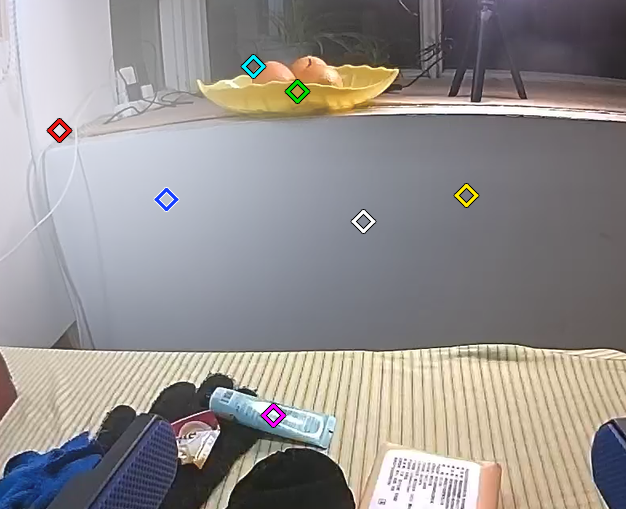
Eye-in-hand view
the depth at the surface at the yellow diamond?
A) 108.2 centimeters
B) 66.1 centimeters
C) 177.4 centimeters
B) 66.1 centimeters
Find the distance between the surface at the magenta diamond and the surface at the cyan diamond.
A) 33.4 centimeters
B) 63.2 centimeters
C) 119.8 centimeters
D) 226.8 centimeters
C) 119.8 centimeters
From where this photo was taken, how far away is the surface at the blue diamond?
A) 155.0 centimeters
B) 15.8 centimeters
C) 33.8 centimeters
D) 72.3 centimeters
D) 72.3 centimeters
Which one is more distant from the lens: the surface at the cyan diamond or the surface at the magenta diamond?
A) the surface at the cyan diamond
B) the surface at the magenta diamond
A) the surface at the cyan diamond
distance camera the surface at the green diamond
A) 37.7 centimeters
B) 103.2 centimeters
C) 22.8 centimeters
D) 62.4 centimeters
D) 62.4 centimeters
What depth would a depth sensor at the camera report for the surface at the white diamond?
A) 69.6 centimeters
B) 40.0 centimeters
A) 69.6 centimeters
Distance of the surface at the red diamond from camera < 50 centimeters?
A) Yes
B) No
B) No
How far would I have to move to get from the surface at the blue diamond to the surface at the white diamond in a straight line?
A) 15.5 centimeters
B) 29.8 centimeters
B) 29.8 centimeters
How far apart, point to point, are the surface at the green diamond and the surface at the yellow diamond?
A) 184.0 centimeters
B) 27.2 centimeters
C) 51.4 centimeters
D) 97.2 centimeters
B) 27.2 centimeters
